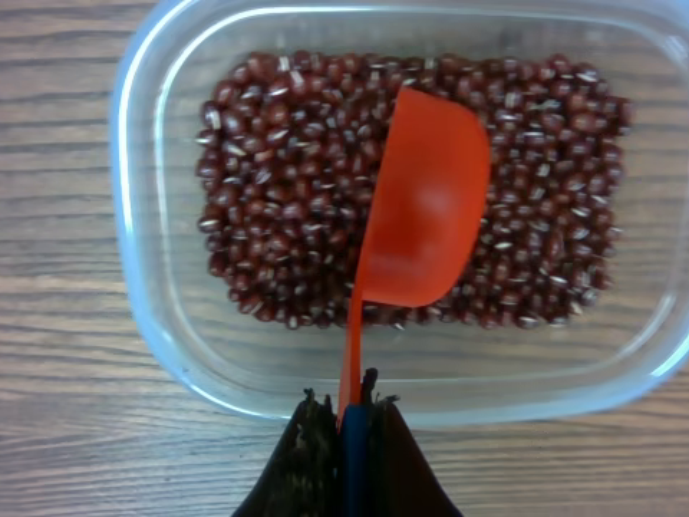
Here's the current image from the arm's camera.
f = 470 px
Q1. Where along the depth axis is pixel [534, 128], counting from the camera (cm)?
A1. Approximately 15.2cm.

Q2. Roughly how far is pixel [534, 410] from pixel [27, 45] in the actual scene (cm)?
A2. My estimate is 25.5cm.

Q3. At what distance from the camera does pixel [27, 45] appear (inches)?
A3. The depth is 6.7in.

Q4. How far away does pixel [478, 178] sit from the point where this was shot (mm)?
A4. Roughly 139mm.

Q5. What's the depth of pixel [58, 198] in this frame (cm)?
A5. I'd say 18.4cm.

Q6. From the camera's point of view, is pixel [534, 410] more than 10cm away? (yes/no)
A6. Yes

